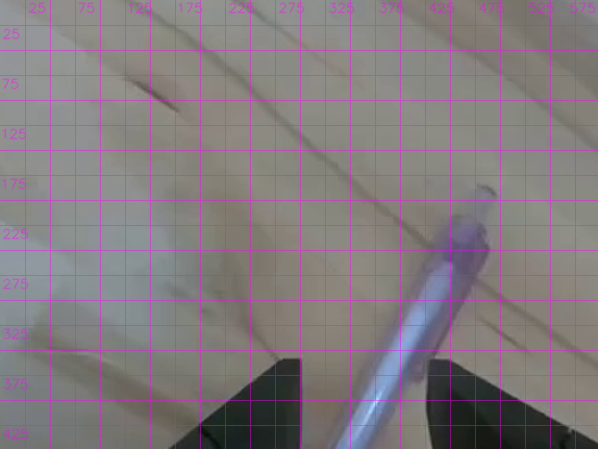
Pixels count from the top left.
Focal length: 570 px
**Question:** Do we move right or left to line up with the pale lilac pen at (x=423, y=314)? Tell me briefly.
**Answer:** The answer is right.

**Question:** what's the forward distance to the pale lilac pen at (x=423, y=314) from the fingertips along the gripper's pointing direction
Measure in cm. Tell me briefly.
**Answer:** Estimated 3.5 centimeters.

